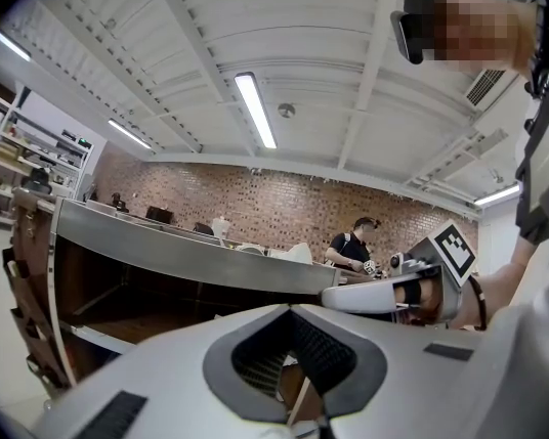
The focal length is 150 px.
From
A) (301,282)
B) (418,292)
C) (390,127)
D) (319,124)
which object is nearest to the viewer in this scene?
(418,292)

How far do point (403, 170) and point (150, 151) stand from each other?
537.8 cm

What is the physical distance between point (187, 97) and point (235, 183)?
154.5 cm

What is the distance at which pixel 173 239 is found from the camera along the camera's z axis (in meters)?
0.27

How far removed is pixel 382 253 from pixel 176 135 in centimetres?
410.9

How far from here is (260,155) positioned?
276.0 cm

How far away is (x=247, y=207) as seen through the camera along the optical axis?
8.336 ft

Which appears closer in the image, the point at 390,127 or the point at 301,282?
the point at 301,282

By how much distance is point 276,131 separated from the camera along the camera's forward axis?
2252 millimetres

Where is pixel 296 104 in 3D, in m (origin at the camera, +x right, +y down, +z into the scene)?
(0.231, -1.262, 1.487)

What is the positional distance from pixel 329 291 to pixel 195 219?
2.87 m

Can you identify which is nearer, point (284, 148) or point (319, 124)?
point (319, 124)

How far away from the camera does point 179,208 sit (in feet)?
8.88

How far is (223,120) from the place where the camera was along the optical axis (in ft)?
7.13

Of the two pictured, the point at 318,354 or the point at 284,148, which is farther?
the point at 284,148

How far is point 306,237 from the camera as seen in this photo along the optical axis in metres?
2.31

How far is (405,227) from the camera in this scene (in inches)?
82.35

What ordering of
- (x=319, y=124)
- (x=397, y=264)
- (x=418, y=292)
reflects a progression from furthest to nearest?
(x=319, y=124) → (x=397, y=264) → (x=418, y=292)

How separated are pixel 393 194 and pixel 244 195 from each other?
2.57 m

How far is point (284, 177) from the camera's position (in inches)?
102.52

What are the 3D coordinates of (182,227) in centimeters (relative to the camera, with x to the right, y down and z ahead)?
(-167.1, 13.2, 259.7)

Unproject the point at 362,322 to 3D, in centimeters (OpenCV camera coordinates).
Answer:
(4.9, 5.7, 6.8)

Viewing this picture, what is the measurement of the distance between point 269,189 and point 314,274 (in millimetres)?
2303
